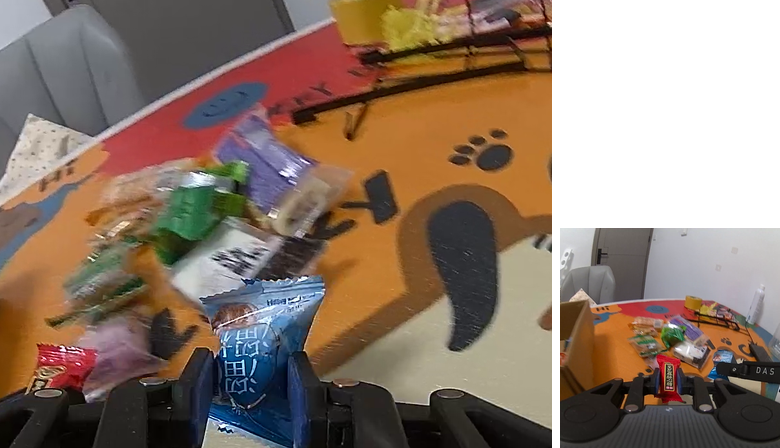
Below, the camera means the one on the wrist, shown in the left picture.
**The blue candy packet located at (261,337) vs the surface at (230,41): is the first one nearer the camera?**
yes

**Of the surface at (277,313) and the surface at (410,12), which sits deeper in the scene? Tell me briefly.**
The surface at (410,12), it's more distant.

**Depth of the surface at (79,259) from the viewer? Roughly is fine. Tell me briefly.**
356 mm or so.

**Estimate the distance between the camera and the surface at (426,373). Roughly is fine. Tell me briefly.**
It's roughly 183 mm from the lens.

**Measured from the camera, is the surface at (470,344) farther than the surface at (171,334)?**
no

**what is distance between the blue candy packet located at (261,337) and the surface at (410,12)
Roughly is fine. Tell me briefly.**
I'd say 367 mm.

